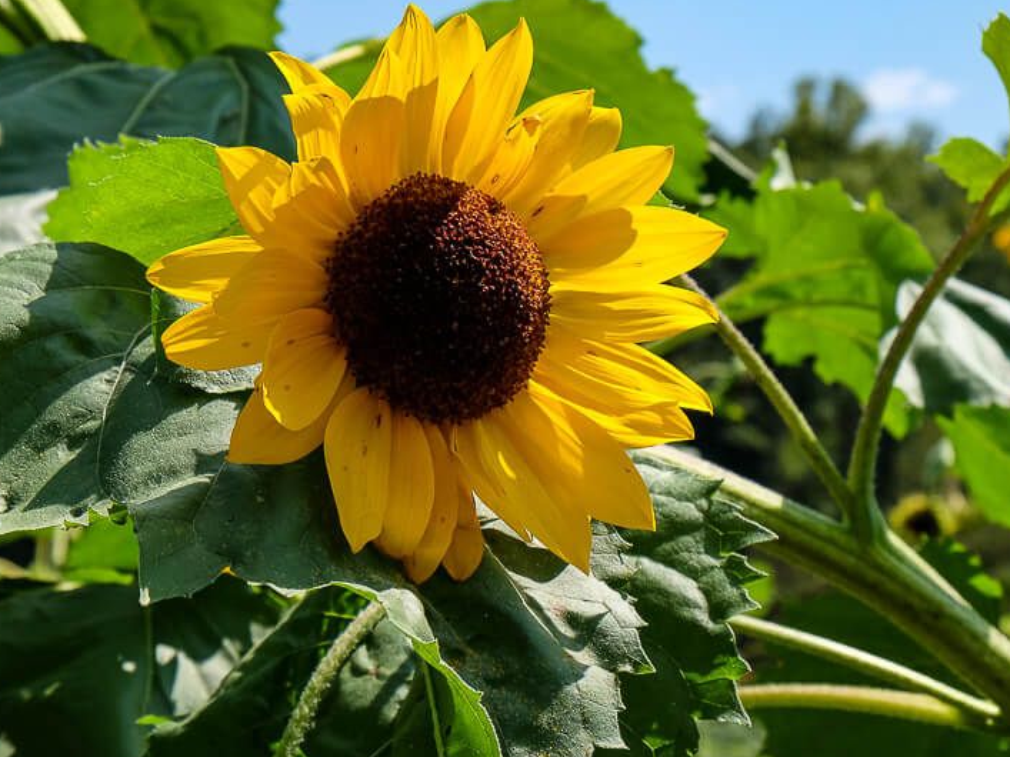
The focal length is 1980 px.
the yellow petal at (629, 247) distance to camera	50 centimetres
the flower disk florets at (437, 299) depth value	49 centimetres
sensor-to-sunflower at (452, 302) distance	49 centimetres
